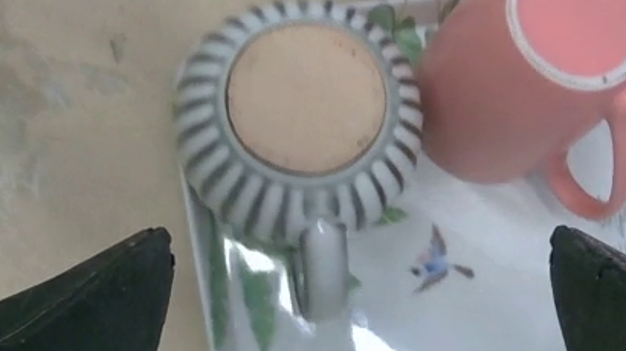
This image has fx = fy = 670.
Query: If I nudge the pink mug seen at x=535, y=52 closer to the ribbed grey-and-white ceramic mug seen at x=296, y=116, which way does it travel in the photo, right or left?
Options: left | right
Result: left
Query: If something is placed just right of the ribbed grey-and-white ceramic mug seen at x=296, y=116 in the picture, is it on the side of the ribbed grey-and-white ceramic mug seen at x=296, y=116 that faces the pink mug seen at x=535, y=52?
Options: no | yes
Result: yes
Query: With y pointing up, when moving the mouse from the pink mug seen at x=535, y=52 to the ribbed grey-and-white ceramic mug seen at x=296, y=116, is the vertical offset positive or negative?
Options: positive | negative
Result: negative
